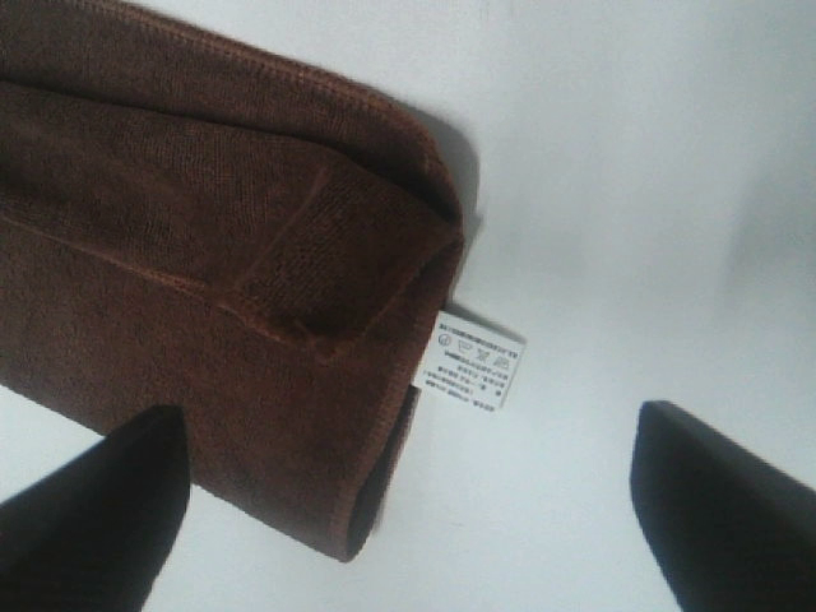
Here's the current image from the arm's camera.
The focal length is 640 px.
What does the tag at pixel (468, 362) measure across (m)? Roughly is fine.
It measures about 0.03 meters.

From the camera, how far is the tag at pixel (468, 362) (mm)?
Estimated at 200 millimeters.

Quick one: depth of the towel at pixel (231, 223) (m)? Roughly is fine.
Maybe 0.20 meters.

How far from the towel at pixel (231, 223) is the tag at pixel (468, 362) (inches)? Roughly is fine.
Around 3 inches.

